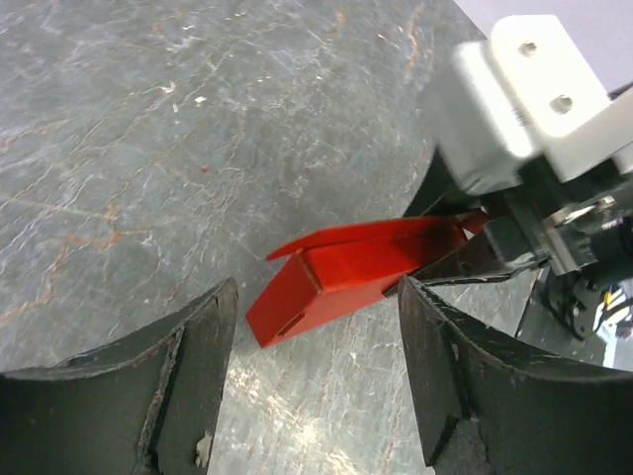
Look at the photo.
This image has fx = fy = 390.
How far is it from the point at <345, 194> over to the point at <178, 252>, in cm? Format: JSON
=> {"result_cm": 15.3}
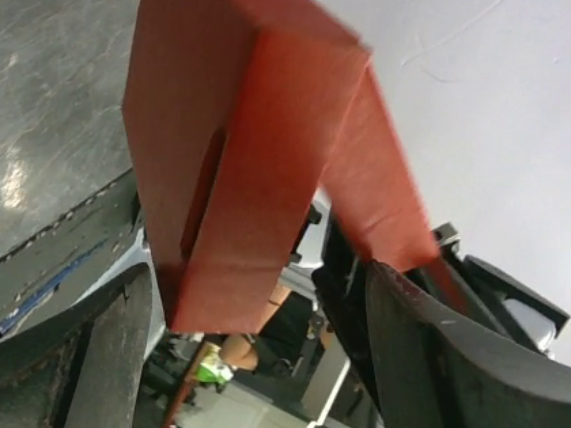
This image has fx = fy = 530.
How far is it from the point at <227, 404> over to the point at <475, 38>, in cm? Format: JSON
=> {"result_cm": 364.1}
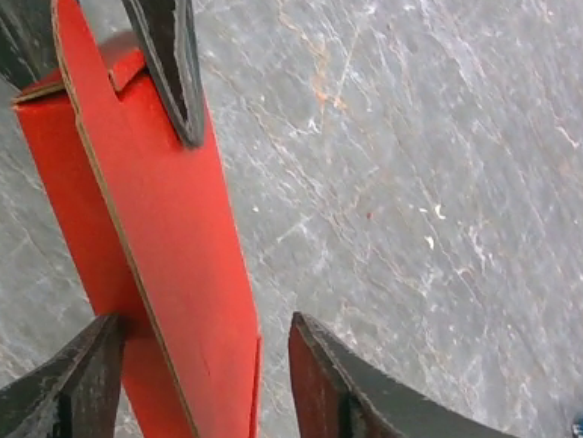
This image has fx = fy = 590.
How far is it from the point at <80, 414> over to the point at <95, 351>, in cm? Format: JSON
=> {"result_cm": 2.1}
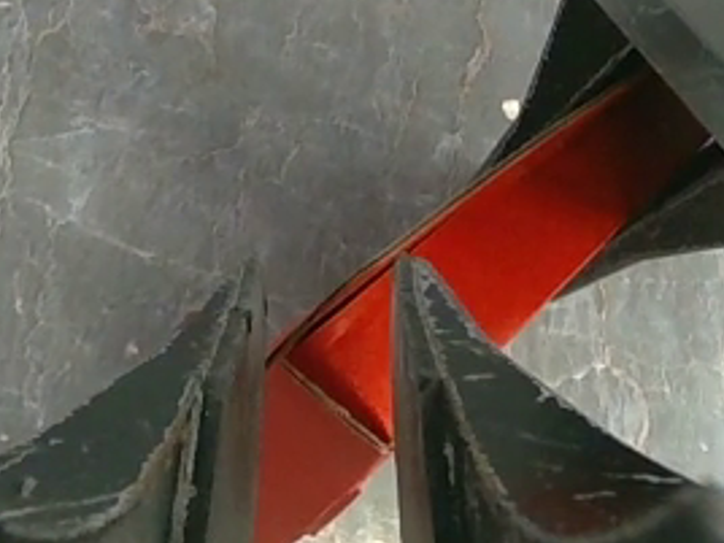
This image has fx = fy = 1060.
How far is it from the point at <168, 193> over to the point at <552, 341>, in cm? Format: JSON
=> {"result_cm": 11.2}
